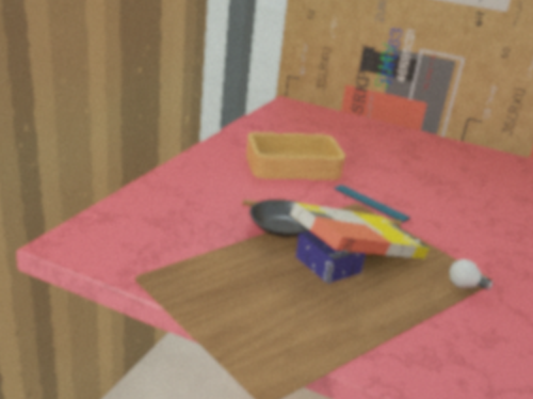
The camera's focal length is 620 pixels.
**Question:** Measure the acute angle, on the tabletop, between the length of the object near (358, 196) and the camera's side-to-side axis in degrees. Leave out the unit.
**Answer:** 44

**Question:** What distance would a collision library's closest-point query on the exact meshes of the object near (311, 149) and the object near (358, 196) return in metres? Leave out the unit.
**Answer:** 0.024

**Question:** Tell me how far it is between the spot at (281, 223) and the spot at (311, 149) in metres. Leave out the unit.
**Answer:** 0.247

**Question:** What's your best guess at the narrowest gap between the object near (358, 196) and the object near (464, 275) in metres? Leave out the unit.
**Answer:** 0.130

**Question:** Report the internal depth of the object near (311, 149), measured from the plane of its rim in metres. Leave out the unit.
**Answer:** 0.028

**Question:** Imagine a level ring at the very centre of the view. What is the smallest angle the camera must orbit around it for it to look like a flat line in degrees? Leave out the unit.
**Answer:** 27

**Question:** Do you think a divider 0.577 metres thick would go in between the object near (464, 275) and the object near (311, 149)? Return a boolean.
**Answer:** False

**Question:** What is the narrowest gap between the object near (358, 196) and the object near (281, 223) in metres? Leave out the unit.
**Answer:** 0.107

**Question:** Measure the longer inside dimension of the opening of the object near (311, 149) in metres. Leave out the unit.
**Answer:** 0.125

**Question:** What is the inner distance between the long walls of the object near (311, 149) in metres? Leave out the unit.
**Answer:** 0.080

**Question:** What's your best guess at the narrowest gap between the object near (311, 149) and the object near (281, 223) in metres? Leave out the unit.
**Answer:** 0.105

